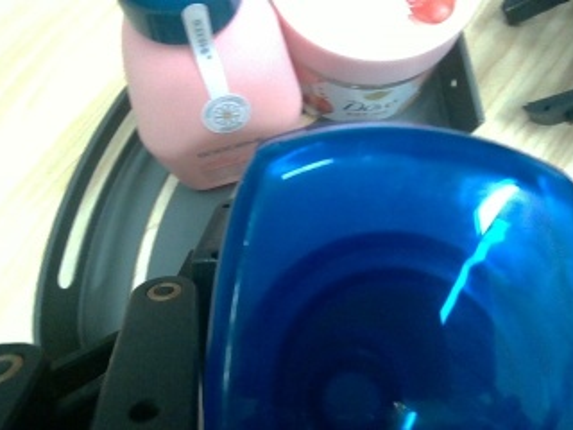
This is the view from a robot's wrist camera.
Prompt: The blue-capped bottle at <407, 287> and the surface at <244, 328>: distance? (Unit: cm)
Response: 2.9 cm

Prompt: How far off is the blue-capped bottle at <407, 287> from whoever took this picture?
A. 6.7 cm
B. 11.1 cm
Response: A. 6.7 cm

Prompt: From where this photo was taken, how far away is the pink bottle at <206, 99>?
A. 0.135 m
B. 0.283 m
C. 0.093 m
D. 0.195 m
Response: A. 0.135 m

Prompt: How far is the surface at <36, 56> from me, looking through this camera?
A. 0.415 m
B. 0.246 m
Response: B. 0.246 m

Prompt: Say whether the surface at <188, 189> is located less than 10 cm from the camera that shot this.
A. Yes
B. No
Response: B. No

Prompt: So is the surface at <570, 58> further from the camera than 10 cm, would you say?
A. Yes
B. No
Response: A. Yes

